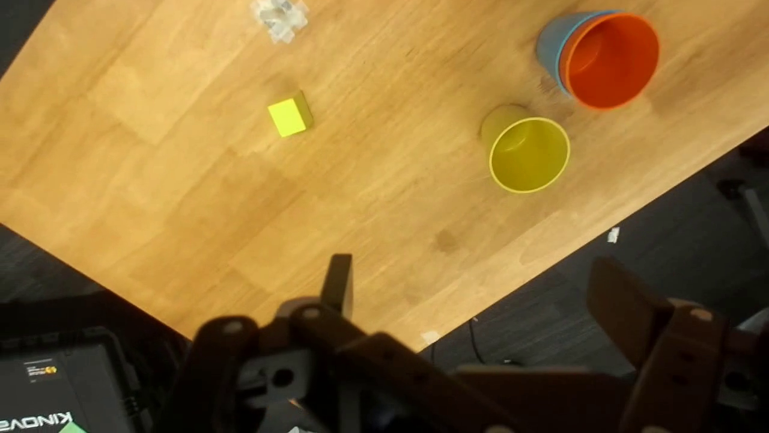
### Would the orange-red cup near 610,55 fit inside a box that only just holds the yellow cube near 289,112?
(1) no
(2) yes
(1)

### With a close-up lens at one fixed working distance, which of the yellow cube near 289,112 or the orange-red cup near 610,55 would take less scanning to image completely?
(1) the yellow cube
(2) the orange-red cup
(1)

### Seen from the camera, in which direction would pushing the yellow cube near 289,112 sideways never bring it nearer to the orange-red cup near 610,55: right or left?
(1) left
(2) right
(1)

### Seen from the camera, does reaching the yellow cup near 524,139 from its left put the hand between the yellow cube near 289,112 and the yellow cup near 524,139?
(1) no
(2) yes
(2)

